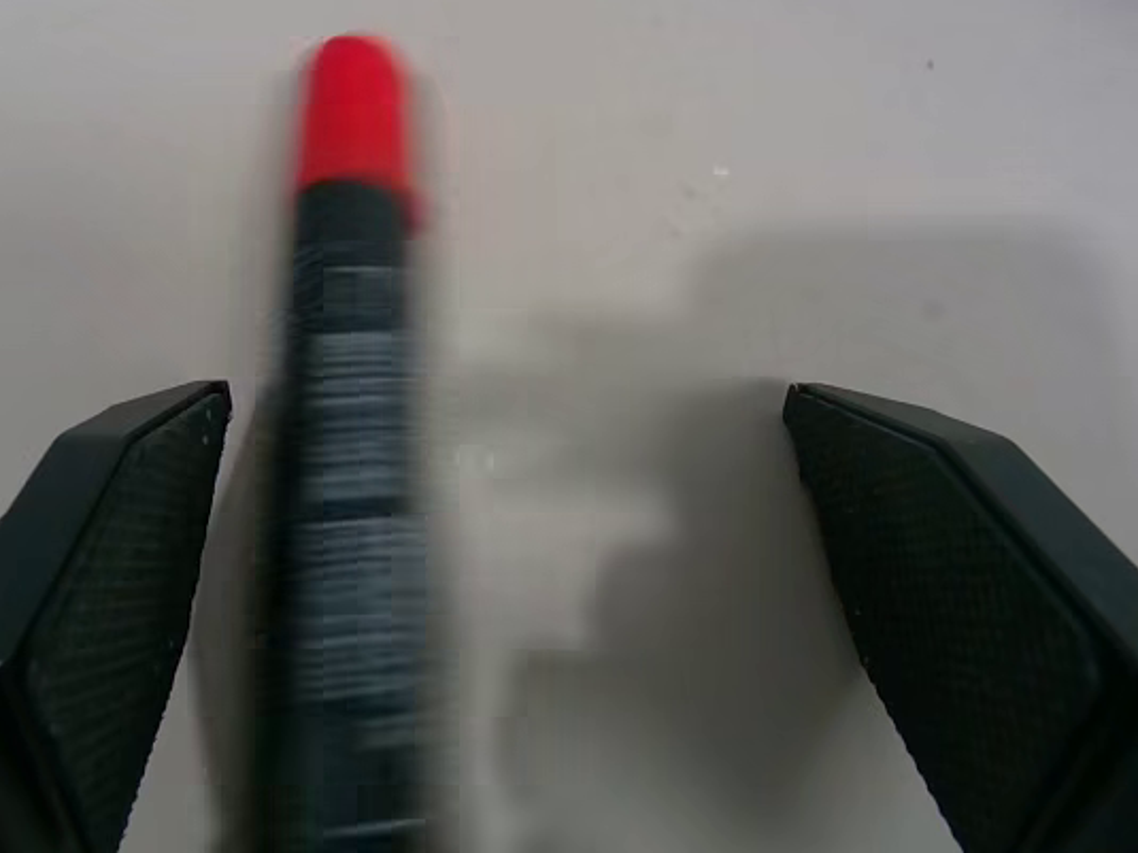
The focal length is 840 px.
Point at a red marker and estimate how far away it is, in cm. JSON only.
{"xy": [349, 449], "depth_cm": 8.8}
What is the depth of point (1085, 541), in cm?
6.2
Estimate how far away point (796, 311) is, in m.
0.10
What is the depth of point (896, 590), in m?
0.08
